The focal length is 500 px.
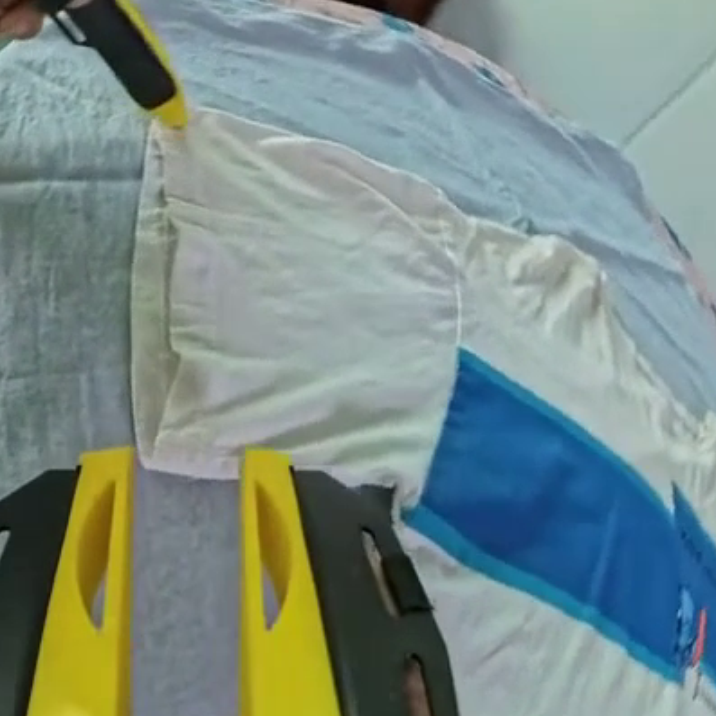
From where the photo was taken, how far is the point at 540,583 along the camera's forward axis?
25.7cm

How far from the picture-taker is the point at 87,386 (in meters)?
0.18

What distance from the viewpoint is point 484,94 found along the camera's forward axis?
1.999ft

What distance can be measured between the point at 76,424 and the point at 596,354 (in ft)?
1.28

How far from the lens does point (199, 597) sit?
156 mm

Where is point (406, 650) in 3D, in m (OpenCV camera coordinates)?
(0.010, 0.044, 0.072)

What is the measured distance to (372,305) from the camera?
0.28 m

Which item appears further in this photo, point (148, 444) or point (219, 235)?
point (219, 235)

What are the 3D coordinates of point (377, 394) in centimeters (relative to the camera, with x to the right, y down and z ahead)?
(1.0, 1.7, 25.3)

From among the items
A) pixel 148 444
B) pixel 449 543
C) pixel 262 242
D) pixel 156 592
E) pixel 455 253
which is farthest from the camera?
pixel 455 253

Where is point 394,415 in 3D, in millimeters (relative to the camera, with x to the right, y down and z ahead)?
(18, 27, 250)

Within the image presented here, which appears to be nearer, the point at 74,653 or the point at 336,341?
the point at 74,653

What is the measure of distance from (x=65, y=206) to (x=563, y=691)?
36.4 cm

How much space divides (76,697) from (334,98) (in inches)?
17.64

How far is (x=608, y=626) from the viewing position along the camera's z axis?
0.28m

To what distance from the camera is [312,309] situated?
0.858ft

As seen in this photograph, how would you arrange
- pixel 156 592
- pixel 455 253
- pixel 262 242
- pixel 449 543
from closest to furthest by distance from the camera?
pixel 156 592
pixel 449 543
pixel 262 242
pixel 455 253

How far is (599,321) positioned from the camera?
44.3cm

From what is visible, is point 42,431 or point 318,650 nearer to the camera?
point 318,650

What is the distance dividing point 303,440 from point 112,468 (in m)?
0.12

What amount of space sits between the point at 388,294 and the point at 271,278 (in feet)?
0.23

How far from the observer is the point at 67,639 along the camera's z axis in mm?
56

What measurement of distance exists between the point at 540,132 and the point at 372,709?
746 mm
